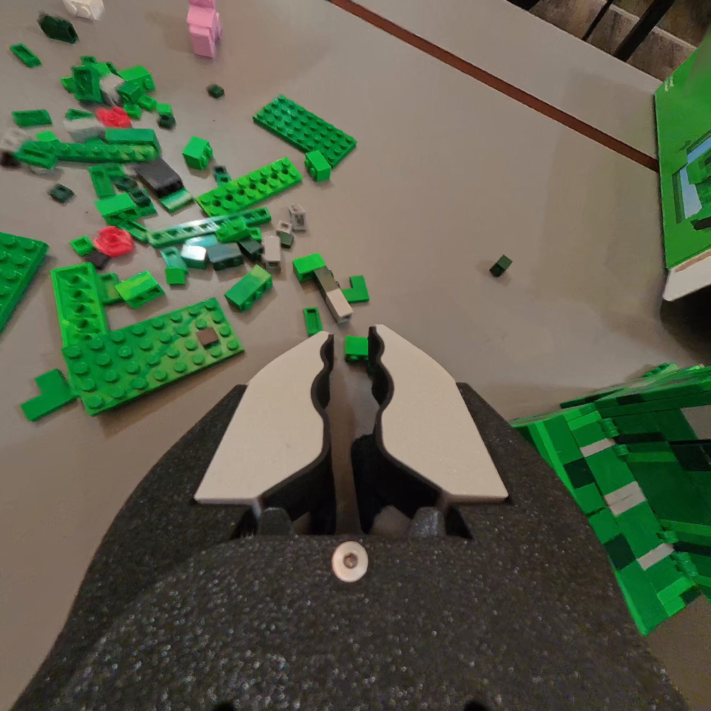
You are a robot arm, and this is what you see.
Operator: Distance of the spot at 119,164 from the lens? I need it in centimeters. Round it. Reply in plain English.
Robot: The spot at 119,164 lies at roughly 17 centimeters from the camera.
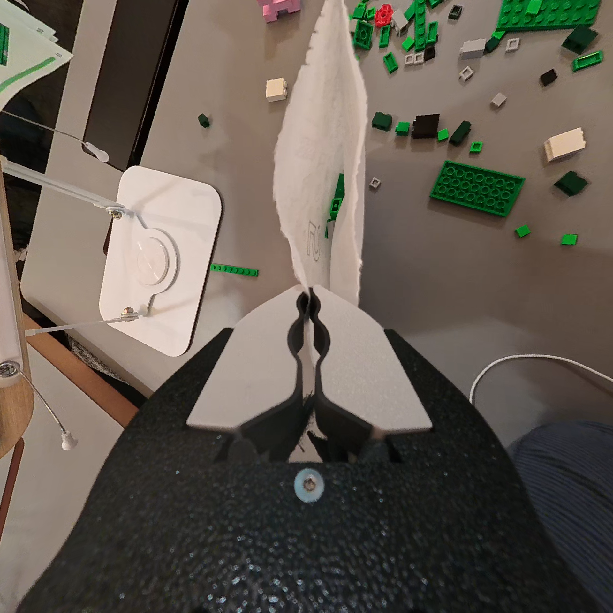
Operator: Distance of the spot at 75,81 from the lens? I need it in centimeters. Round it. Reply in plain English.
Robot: The spot at 75,81 lies at roughly 37 centimeters from the camera.
